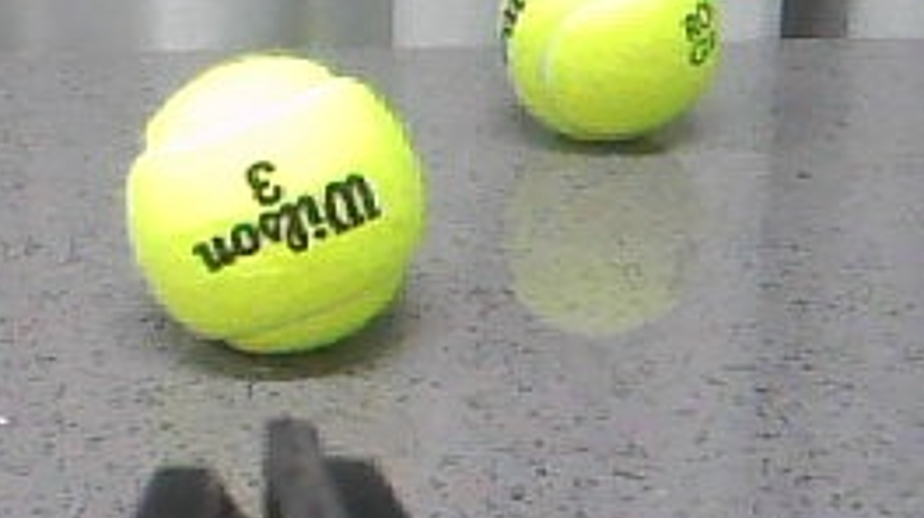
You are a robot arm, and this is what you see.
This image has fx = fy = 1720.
To pick up the ball at pixel <278, 176>, how wide is it across? In centimeters, please. Just the number. 6.2
